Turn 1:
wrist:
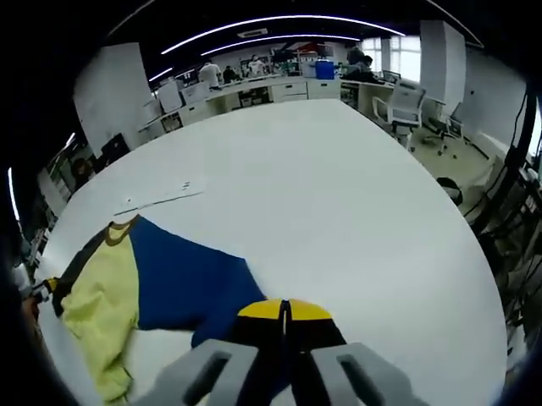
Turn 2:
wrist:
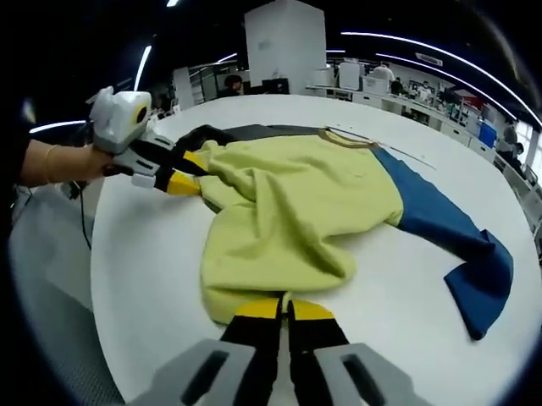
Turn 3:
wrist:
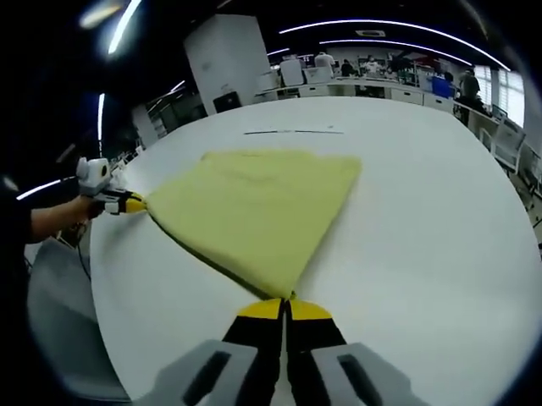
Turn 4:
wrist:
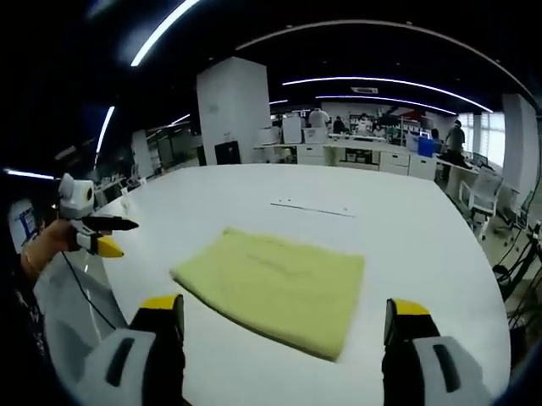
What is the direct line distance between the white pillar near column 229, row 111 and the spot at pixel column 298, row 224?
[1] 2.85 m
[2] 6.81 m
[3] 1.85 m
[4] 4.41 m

1

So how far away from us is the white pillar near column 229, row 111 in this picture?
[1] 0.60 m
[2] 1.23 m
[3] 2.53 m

3

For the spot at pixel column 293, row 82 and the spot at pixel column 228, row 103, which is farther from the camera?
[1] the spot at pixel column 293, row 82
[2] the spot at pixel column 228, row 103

1

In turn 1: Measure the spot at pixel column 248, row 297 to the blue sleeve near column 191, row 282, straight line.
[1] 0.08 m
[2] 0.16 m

1

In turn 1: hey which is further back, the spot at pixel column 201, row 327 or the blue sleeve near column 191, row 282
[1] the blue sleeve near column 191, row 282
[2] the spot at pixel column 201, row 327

1

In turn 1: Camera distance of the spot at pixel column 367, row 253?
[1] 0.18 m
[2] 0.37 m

1

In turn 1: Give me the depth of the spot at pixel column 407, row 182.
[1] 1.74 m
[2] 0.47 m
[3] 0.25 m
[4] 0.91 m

3

